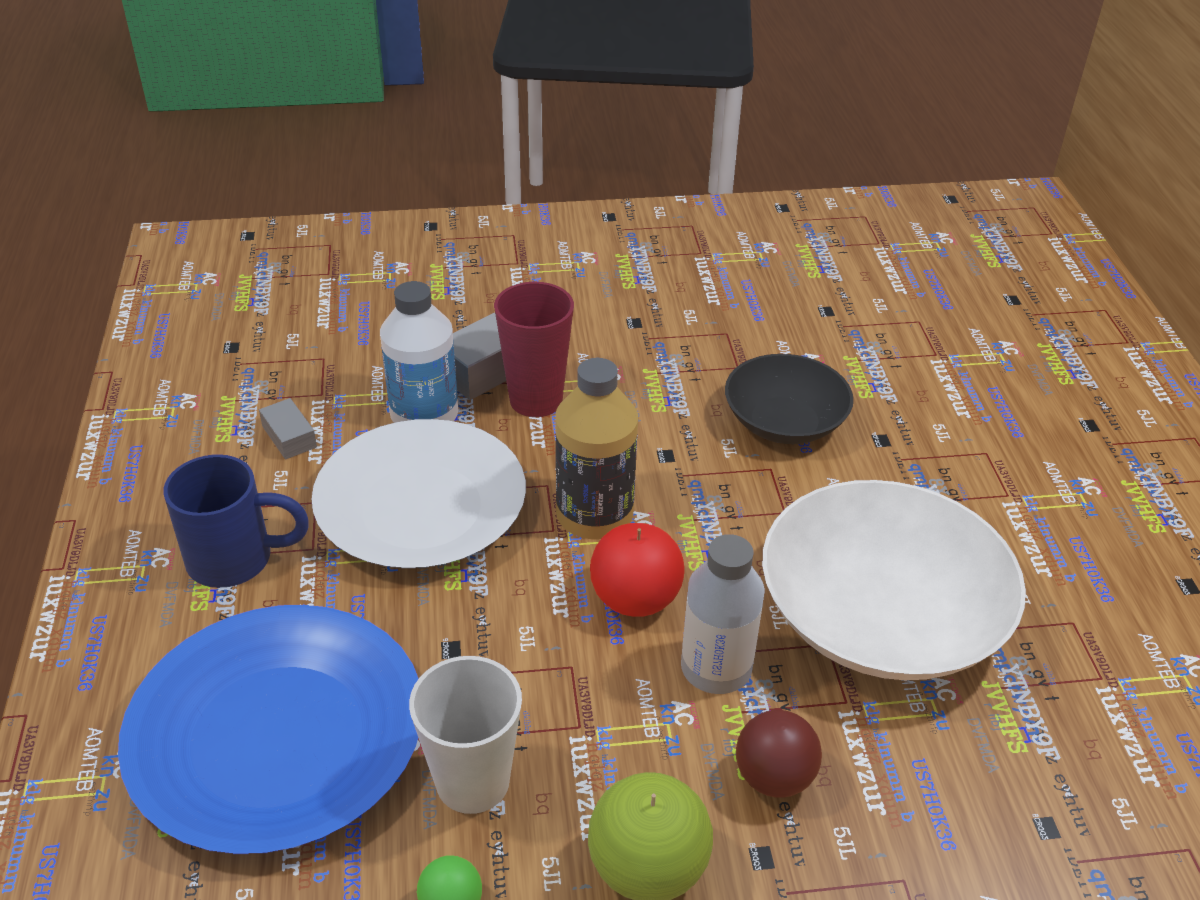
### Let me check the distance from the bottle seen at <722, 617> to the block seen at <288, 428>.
The real-world distance between the bottle seen at <722, 617> and the block seen at <288, 428> is approximately 43.8 cm.

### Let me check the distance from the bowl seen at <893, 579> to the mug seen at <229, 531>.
The real-world distance between the bowl seen at <893, 579> and the mug seen at <229, 531> is approximately 50.9 cm.

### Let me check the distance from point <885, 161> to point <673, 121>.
The real-world distance between point <885, 161> and point <673, 121> is approximately 49.0 cm.

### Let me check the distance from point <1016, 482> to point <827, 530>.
The real-world distance between point <1016, 482> and point <827, 530> is approximately 19.5 cm.

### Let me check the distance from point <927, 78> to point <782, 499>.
The real-world distance between point <927, 78> and point <782, 499> is approximately 234.9 cm.

